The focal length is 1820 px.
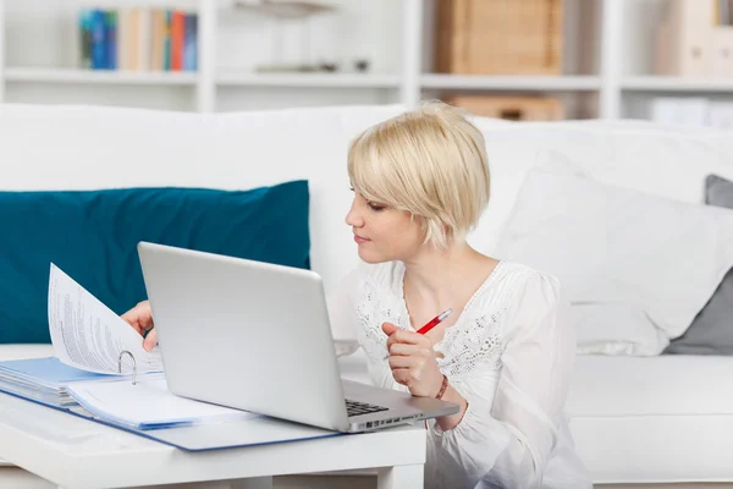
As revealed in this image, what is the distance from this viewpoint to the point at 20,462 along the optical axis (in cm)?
168

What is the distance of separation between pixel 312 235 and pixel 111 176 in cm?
41

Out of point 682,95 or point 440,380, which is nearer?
point 440,380

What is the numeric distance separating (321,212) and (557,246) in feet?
1.56

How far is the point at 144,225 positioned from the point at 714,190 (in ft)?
3.78

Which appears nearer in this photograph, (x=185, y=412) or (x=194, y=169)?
(x=185, y=412)

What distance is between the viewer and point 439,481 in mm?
2142

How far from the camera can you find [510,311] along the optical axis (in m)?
2.25

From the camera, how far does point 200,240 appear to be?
3.29 m

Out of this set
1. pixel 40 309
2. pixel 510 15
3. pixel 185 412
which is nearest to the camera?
pixel 185 412

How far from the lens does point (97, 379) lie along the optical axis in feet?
6.42

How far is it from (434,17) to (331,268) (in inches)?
122

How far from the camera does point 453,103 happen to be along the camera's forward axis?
244 inches

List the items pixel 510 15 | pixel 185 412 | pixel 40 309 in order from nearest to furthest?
pixel 185 412
pixel 40 309
pixel 510 15

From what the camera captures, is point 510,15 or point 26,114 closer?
point 26,114

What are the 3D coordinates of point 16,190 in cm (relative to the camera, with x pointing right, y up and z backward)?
(-67, 10, -346)

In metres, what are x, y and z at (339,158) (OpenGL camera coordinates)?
(-0.05, 0.17, -3.64)

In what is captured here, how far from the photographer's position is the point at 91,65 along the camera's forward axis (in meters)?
6.22

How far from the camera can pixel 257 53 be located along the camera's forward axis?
662 centimetres

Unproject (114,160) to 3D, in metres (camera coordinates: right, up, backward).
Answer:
(-0.49, 0.16, -3.56)

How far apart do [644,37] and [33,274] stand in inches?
153

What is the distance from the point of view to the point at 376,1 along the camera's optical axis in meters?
6.62

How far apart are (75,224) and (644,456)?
1.10 m
